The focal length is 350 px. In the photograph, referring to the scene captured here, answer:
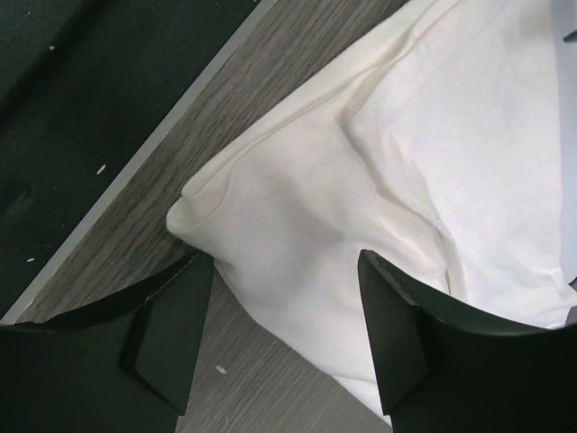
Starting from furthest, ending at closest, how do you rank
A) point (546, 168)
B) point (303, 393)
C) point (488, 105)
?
point (546, 168)
point (303, 393)
point (488, 105)

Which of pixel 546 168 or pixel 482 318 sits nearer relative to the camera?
pixel 482 318

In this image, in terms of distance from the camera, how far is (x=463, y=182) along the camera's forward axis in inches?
8.45

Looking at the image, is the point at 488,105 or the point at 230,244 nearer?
the point at 230,244

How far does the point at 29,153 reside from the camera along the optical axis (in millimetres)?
113

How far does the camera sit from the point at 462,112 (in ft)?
0.63

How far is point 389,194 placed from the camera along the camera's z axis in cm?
17.3

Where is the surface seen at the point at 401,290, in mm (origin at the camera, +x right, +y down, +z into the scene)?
(31, 21, 99)

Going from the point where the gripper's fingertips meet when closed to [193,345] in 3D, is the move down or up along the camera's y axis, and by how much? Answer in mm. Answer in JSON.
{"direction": "down", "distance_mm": 27}

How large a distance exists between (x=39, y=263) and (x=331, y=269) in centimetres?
12.8

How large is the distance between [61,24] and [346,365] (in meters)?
0.21

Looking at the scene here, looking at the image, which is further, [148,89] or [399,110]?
[399,110]

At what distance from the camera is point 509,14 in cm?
18.2

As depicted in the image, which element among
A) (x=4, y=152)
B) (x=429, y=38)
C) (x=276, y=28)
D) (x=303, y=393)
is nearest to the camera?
(x=4, y=152)

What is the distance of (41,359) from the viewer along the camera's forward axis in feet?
0.17

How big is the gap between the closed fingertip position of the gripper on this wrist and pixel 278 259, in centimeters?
1.9

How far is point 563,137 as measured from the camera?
0.26m

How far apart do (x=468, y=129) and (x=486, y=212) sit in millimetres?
71

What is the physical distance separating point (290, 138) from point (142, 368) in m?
0.10

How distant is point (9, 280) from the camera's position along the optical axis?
0.408ft

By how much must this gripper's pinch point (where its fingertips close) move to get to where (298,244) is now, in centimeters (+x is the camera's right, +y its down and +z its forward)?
(0.7, -0.5, 1.9)

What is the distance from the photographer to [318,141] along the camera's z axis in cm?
14.9

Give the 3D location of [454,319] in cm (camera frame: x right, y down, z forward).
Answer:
(3.6, 2.3, 7.7)

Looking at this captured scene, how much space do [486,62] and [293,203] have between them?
0.13 meters

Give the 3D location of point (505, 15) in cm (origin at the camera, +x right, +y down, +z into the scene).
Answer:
(11.2, -10.4, 18.1)

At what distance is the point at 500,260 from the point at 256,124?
236 mm

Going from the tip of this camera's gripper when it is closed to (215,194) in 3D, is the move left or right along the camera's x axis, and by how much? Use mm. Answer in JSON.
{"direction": "left", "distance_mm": 26}
